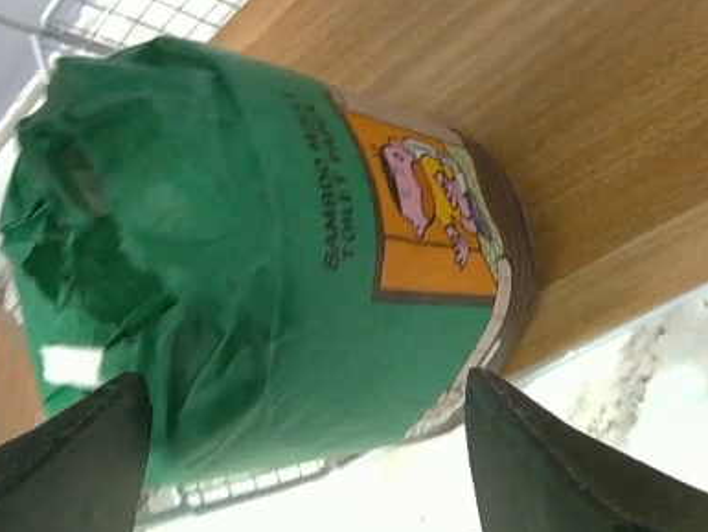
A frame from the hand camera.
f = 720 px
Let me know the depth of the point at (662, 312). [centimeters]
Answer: 22.2 centimeters.
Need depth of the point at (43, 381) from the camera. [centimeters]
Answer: 19.2 centimeters.
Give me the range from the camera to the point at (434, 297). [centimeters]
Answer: 17.9 centimeters.
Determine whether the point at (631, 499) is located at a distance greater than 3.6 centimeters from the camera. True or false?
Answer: True.
